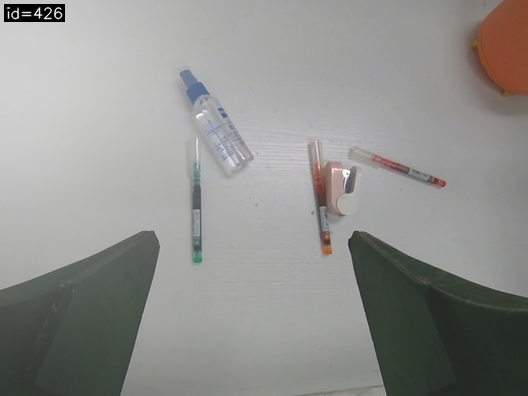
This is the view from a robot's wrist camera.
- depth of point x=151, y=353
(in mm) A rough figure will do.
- 330 mm
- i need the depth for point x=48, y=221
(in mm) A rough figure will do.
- 327 mm
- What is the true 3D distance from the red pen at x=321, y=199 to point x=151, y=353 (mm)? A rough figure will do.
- 251 mm
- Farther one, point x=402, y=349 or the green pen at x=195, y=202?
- The green pen at x=195, y=202
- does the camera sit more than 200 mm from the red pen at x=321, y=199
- Yes
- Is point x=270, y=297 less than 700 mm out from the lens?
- Yes
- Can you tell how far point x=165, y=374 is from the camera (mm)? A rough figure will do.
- 330 mm
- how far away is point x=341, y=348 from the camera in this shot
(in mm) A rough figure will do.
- 374 mm
